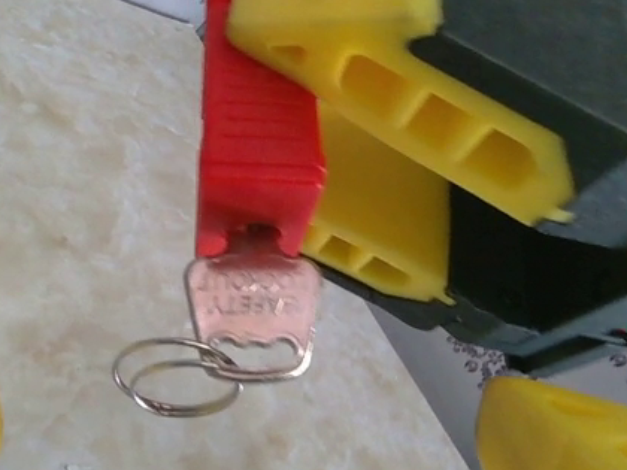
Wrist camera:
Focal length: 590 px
- How much up-down offset separates the red padlock seen at 259,146 from the TCP's approach line in the tool frame? A rough figure will do.
- 36 mm up
- tcp to the red padlock seen at 259,146 along the approach axis, how far
A rough figure will do.
- Around 20 mm
- What's the lateral misalignment of the red padlock seen at 259,146 relative to the jaws? A rough figure will do.
- 3 mm to the right
